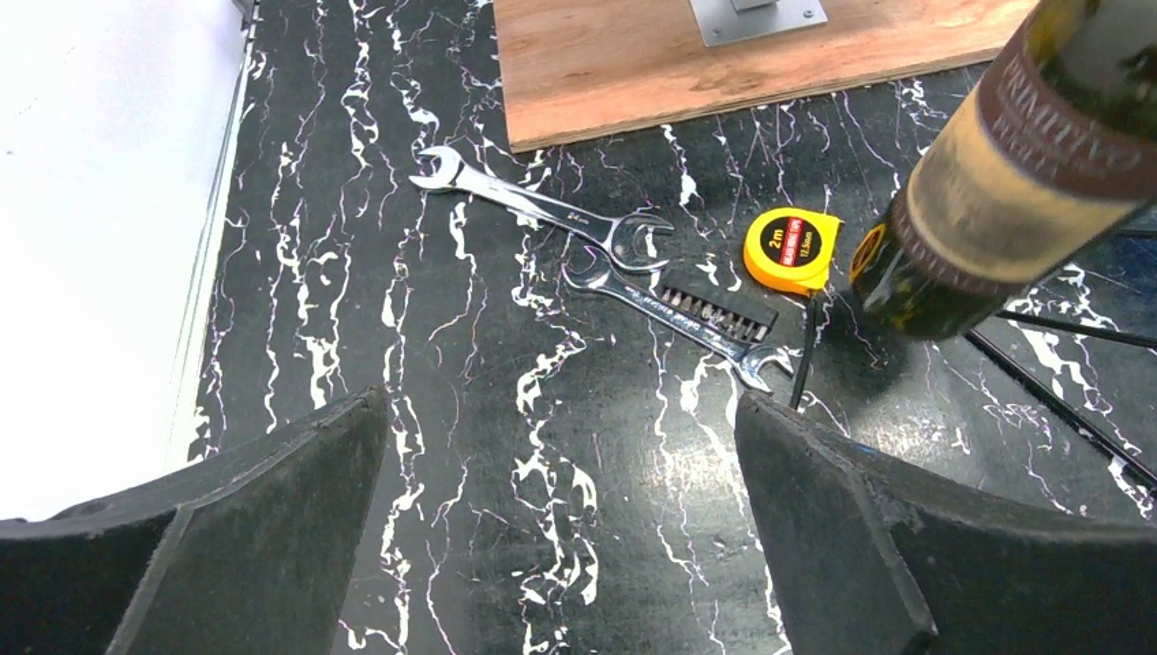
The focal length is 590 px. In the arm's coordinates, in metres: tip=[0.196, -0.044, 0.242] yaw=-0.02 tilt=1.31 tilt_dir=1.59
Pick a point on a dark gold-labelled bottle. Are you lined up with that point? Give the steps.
Dark gold-labelled bottle: pixel (1034, 173)
Where the gripper would land if lowered vertically: (613, 521)
Offset right in the picture ~ 0.157 m
Offset up in the picture ~ 0.085 m
Picture right, in the arm's axes = (cos(yaw), sin(yaw)) = (cos(-0.02), sin(-0.02)) = (1.000, -0.020)
Picture up, in the arm's axes = (-sin(yaw), cos(yaw)) = (0.020, 1.000)
Move = offset right * picture right + offset up * picture up = 0.157 * (1.000, -0.020) + 0.085 * (0.020, 1.000) = (0.159, 0.082) m
Goal = tip + move = (0.196, -0.044) + (0.159, 0.082) = (0.355, 0.038) m
Distance to move = sqrt(0.159**2 + 0.082**2) = 0.179 m
Lined up (within 0.02 m)? 0.179 >= 0.02, so no
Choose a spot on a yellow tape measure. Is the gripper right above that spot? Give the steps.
Yellow tape measure: pixel (789, 244)
Where the gripper would land if lowered vertically: (613, 521)
Offset right in the picture ~ 0.124 m
Offset up in the picture ~ 0.171 m
Picture right, in the arm's axes = (cos(yaw), sin(yaw)) = (cos(-0.02), sin(-0.02)) = (1.000, -0.020)
Picture up, in the arm's axes = (-sin(yaw), cos(yaw)) = (0.020, 1.000)
Move = offset right * picture right + offset up * picture up = 0.124 * (1.000, -0.020) + 0.171 * (0.020, 1.000) = (0.127, 0.169) m
Goal = tip + move = (0.196, -0.044) + (0.127, 0.169) = (0.323, 0.125) m
Distance to move = sqrt(0.127**2 + 0.169**2) = 0.211 m
Lined up (within 0.02 m)? 0.211 >= 0.02, so no
